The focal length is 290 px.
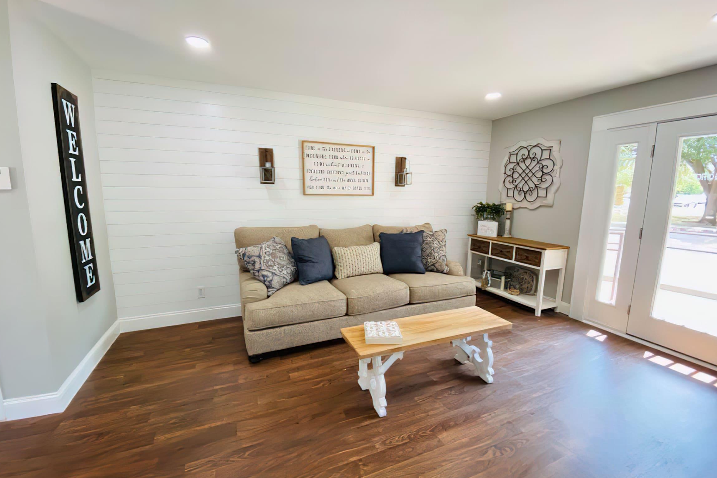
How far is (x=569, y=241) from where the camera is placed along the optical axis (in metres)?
3.40

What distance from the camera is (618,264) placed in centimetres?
296

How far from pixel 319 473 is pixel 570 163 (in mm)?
3873

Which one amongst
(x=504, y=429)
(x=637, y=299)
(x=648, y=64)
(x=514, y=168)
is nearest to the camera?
(x=504, y=429)

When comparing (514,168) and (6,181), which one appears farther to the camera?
(514,168)

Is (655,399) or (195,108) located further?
(195,108)

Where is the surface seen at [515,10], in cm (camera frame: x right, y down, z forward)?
(93, -135, 171)

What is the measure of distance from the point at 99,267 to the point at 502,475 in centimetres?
334

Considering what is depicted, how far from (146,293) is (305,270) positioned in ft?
5.47

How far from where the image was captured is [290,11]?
177 cm

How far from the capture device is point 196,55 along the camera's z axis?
7.75 feet

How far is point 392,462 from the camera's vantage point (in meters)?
1.54

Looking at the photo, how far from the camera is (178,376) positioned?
2.26 meters

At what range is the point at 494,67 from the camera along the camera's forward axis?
8.17ft

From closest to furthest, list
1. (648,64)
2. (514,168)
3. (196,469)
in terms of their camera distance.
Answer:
1. (196,469)
2. (648,64)
3. (514,168)

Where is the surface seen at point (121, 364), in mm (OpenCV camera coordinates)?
(-1968, 1039, 2396)

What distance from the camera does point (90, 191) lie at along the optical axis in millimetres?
2464

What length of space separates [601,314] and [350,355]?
9.05ft

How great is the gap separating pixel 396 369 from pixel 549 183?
2.96 meters

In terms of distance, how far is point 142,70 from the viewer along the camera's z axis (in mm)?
2662

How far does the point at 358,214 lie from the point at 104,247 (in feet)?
8.63

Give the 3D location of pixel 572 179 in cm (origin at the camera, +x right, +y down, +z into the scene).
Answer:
(248, -69, 336)

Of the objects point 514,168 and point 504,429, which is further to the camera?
point 514,168
